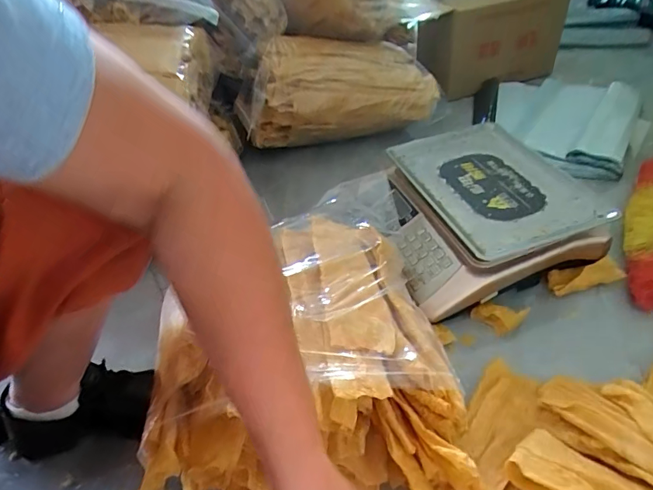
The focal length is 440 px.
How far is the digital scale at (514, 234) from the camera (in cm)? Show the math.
Edge pixels: (409, 292), (617, 211)
Actual span ≈ 39.7 cm
Span in the image = √((617 - 409)² + (292 - 211)²) = 223 px
Distance from the camera = focal length · actual span / span in the image = 440 · 39.7 / 223 = 78.3 cm
